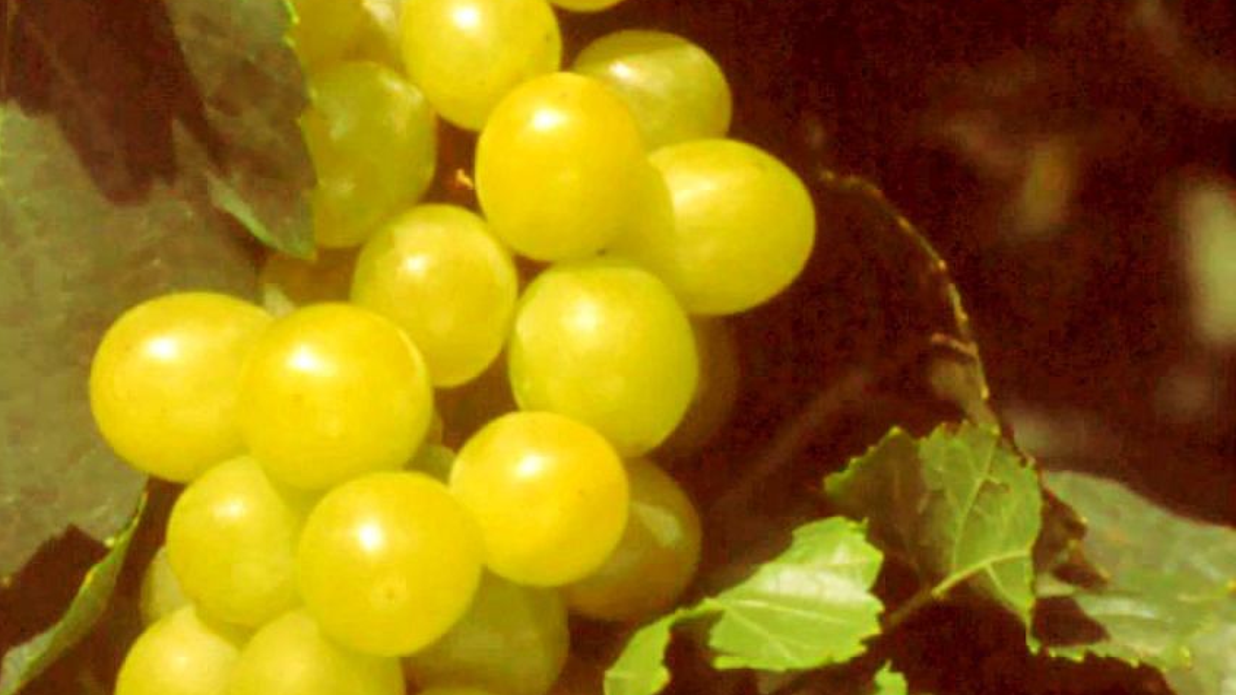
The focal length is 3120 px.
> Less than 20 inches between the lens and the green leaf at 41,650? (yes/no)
Yes
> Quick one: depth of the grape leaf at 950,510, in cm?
Depth: 33.8 centimeters.
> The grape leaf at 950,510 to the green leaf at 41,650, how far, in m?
~0.100 meters
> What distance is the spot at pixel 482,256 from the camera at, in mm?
Looks like 330 millimeters.
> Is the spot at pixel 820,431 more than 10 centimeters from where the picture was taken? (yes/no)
Yes
